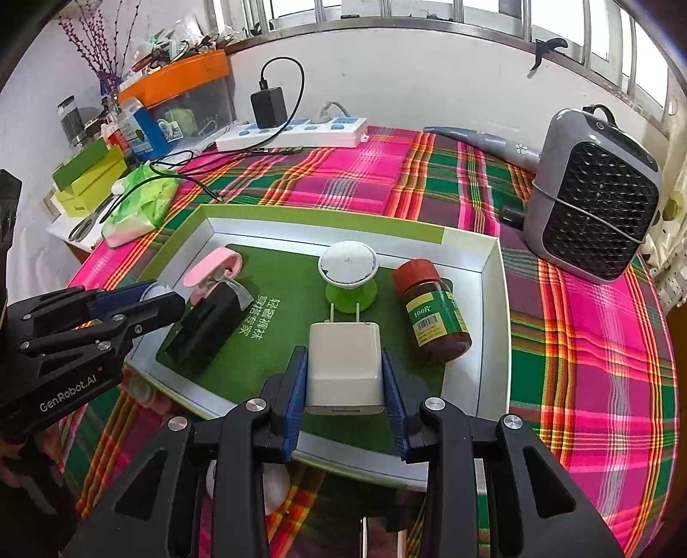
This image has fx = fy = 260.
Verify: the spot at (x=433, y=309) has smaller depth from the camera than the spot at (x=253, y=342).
Yes.
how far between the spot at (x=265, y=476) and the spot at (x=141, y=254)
10.6 in.
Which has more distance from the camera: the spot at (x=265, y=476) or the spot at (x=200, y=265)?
The spot at (x=200, y=265).
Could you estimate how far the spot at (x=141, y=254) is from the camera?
9.3 in.
